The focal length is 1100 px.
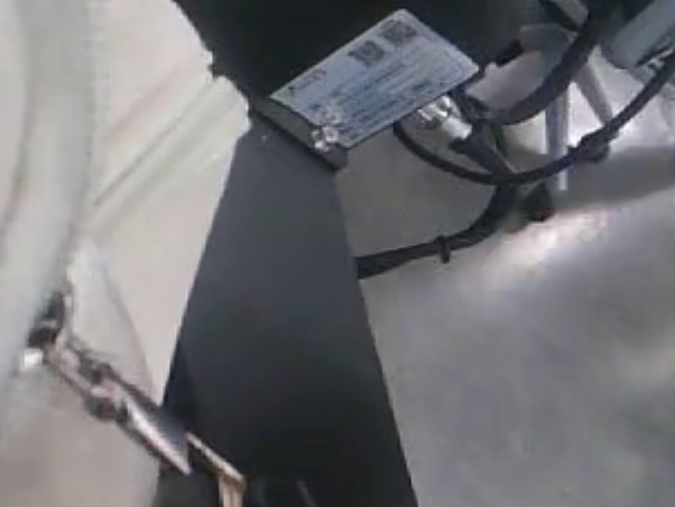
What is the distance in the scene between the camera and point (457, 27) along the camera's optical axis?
352 mm

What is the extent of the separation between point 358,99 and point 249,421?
0.381ft

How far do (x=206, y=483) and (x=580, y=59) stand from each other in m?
0.380

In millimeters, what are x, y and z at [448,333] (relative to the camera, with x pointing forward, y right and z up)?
(2042, 200, -147)

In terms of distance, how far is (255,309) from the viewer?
359mm

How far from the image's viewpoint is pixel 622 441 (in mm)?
2351

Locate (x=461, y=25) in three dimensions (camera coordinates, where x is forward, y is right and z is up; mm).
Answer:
(351, 38, 71)

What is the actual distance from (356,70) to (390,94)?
0.66 inches

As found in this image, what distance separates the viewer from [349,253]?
40.3cm

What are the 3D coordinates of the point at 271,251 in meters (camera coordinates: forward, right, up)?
(0.368, -0.022, 0.001)

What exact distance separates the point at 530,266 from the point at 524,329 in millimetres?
182

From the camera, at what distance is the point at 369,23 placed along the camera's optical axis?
0.351 m

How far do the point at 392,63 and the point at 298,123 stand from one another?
41mm

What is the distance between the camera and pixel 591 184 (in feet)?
9.200

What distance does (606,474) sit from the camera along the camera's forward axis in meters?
2.244

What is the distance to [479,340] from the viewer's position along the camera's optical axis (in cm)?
210.7

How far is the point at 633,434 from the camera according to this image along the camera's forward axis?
239.3 cm
